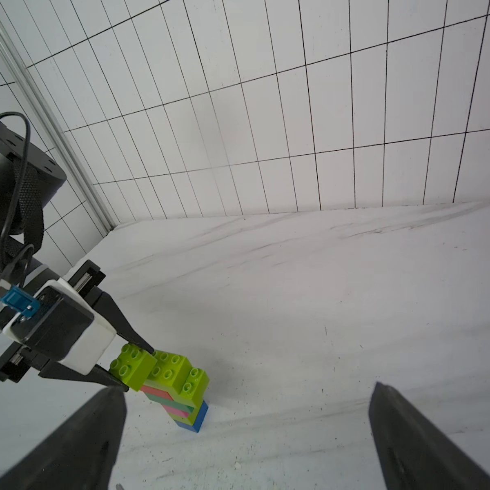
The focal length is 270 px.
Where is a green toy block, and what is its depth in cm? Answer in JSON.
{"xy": [132, 366], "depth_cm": 27.4}
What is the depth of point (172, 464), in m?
0.330
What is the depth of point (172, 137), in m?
0.698
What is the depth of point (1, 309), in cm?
22.2
